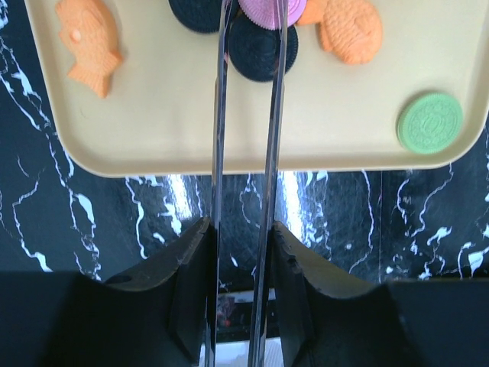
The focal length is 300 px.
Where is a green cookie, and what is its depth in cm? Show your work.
Pixel: (429, 123)
Edge pixels: (396, 122), (462, 122)
Size in pixels = 462 − 396 = 66 px
Actual size ≈ 4.7 cm
Depth = focal length × actual size / size in pixels = 300 × 4.7 / 66 = 21.4 cm
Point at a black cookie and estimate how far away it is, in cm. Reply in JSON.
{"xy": [256, 50], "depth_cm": 19.4}
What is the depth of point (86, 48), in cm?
18.7
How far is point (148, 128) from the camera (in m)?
0.22
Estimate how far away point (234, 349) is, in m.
0.29
